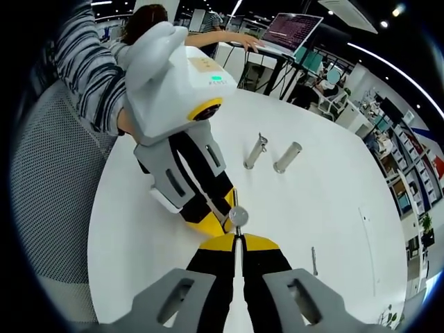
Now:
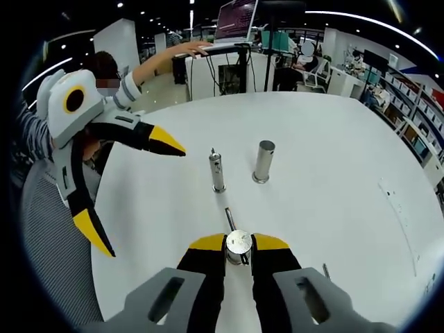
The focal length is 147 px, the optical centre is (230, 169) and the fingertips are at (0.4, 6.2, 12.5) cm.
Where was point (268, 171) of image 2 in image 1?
[288, 165]
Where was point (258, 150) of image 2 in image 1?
[289, 147]
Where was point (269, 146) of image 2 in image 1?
[299, 147]
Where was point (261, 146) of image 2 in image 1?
[294, 145]
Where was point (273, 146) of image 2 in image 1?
[301, 148]
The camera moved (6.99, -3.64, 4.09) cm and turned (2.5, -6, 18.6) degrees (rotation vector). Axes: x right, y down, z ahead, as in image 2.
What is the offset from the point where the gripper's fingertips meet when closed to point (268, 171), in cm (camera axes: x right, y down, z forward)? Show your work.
Same point in image 1: (288, 165)
Lens distortion: too large to triangulate
Depth ≈ 19.8 cm
Right of the camera = (x - centre x) * depth / focal length = (268 - 230) * 19.8 / 147 = 5.1 cm
Down from the camera = (y - centre y) * depth / focal length = (171 - 169) * 19.8 / 147 = 0.3 cm
From the fingertips = (right, down, depth) - fingertips = (5.1, 0.3, 19.8) - (0.4, 6.2, 12.5) = (4.7, -5.9, 7.3) cm
Would closing now pinch that exact spot? no
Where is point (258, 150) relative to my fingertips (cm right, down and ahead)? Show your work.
Same point in image 1: (289, 147)
Lens distortion: too large to triangulate
Depth ≈ 18.0 cm
Right of the camera = (x - centre x) * depth / focal length = (258 - 230) * 18.0 / 147 = 3.4 cm
Down from the camera = (y - centre y) * depth / focal length = (150 - 169) * 18.0 / 147 = -2.3 cm
From the fingertips = (right, down, depth) - fingertips = (3.4, -2.3, 18.0) - (0.4, 6.2, 12.5) = (3.0, -8.5, 5.5) cm
Would closing now pinch that exact spot? no
